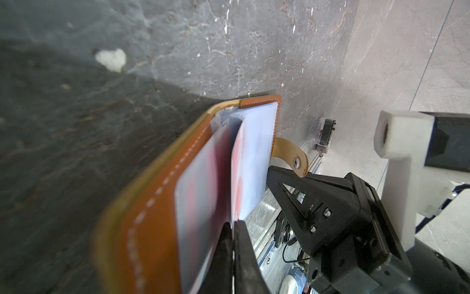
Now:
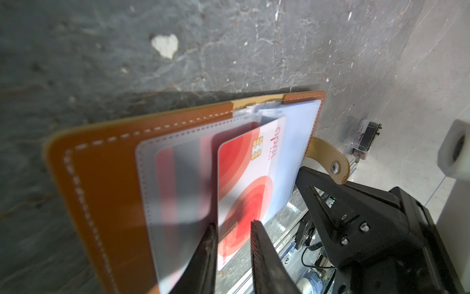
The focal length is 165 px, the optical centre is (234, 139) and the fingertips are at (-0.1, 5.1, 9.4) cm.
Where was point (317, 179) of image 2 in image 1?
[284, 175]
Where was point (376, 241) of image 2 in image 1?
[337, 223]
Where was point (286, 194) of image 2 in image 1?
[258, 193]
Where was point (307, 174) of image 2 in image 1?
[275, 172]
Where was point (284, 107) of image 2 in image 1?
[241, 111]
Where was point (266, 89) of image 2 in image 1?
[224, 96]
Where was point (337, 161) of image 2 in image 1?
[297, 157]
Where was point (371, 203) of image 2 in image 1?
[329, 190]
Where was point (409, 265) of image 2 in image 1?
[365, 238]
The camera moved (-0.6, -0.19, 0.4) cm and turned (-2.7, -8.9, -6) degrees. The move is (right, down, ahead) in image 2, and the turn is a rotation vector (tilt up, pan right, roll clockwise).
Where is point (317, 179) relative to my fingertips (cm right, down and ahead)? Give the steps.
Match in image 1: (284, 175)
Lens distortion: small
Corrected for the turn = (284, 175) rotated by (2.7, 8.9, 6) degrees = (309, 175)
Shift in x = 309 − 317 = -8 px, too small to triangulate
Estimated depth ≈ 15.2 cm
Right of the camera ≈ 7.7 cm
Down from the camera ≈ 3.5 cm
From the fingertips = (right, down, depth) − fingertips = (7.7, 3.5, 15.2) − (-0.1, 5.1, 9.4) = (7.8, -1.6, 5.8) cm
Between the fingers? no
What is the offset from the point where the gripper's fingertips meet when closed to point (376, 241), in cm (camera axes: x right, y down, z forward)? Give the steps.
Match in image 1: (337, 223)
Lens distortion: small
Corrected for the turn = (337, 223) rotated by (2.7, 8.9, 6) degrees = (363, 235)
Shift in x = 363 − 376 = -13 px
Pixels from centre = 363 − 234 = 129 px
Depth = (focal length × move right − pixels from centre × move ahead) ÷ shift = (165 × (-0.6) − 129 × 0.4) ÷ (-13) = (-99 − 51.6) ÷ (-13) = -150.6 ÷ (-13) = 11.6 cm
Right of the camera ≈ 10.0 cm
Down from the camera ≈ 6.8 cm
From the fingertips = (right, down, depth) − fingertips = (10.0, 6.8, 11.6) − (-0.1, 5.1, 9.4) = (10.1, 1.7, 2.2) cm
Between the fingers? no
